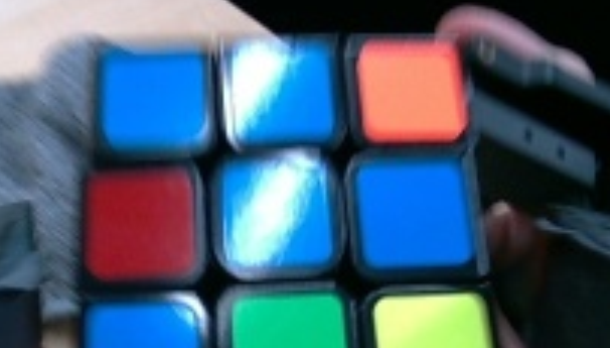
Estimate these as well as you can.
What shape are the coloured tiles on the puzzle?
Squares with rounded corners
How far is the cube at 282,231 to the spot at pixel 19,4?
The estimated distance from the spot at pixel 19,4 to the cube at 282,231 is 347 mm.
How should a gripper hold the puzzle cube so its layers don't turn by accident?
Gently and squarely, by opposite sides
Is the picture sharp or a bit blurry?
A bit blurry
